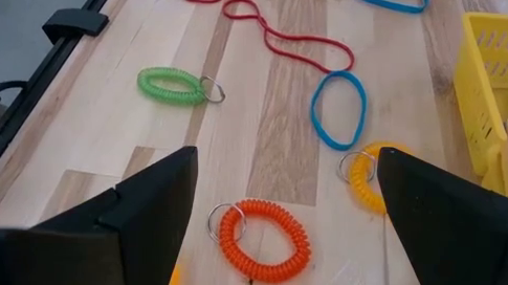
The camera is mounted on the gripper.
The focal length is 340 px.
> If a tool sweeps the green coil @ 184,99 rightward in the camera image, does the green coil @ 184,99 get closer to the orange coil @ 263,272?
yes
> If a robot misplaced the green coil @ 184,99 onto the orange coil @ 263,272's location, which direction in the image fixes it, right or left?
left
